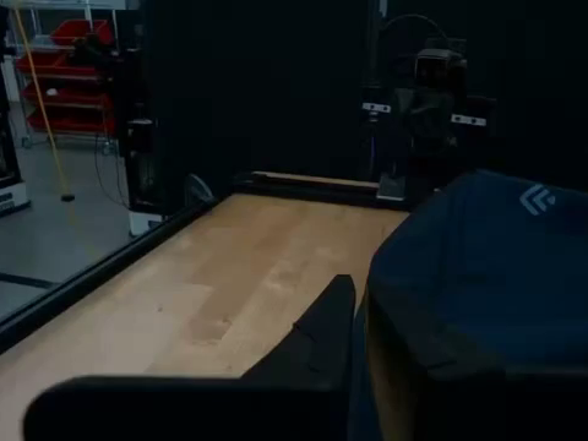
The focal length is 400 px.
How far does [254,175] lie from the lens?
0.89m

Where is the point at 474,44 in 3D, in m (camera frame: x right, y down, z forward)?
(0.549, -0.534, 1.176)

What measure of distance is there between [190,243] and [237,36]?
103.0 cm

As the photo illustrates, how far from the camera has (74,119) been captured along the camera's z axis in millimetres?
4821

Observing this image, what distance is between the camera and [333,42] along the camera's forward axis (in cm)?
131.1

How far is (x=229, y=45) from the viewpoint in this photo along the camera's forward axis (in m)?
1.39

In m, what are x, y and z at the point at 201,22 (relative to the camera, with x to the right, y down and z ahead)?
(-0.317, -0.681, 1.382)

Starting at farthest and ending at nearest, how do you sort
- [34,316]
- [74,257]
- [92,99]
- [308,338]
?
[92,99] > [74,257] > [34,316] > [308,338]

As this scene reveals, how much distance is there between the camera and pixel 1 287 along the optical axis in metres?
2.21

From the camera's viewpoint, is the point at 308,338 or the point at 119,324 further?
the point at 119,324

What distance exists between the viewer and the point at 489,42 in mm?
1165

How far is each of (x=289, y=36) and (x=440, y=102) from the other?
97.1 centimetres

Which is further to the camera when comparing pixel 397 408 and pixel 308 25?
pixel 308 25

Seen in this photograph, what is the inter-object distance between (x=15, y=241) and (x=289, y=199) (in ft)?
8.82

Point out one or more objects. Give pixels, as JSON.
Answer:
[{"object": "bag", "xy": [531, 270]}]

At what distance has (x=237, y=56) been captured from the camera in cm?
139.4

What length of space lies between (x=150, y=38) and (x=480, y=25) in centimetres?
110.7

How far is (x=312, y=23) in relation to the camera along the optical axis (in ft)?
4.29
